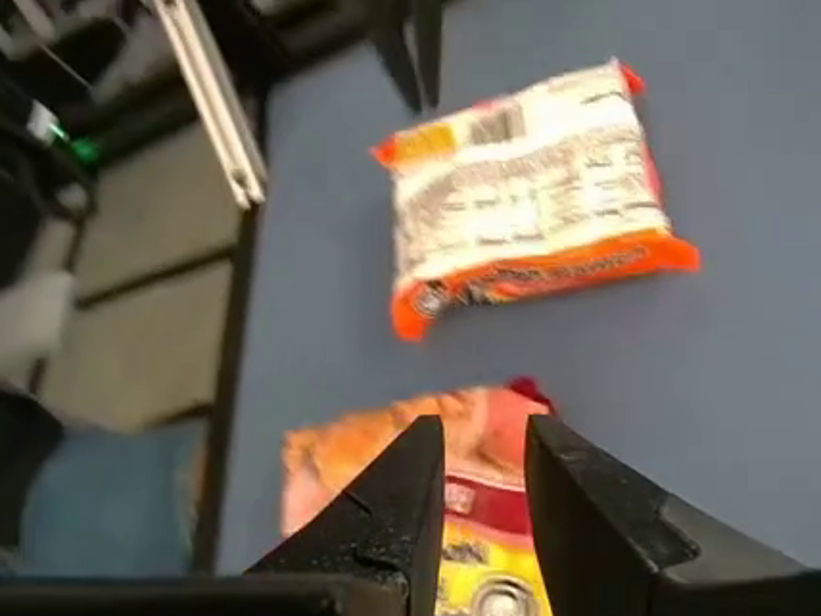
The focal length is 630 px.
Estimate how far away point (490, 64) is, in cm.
36.2
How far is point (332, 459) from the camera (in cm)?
26.0
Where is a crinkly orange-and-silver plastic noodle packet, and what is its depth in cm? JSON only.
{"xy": [528, 190], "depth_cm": 26.5}
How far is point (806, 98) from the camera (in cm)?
26.3
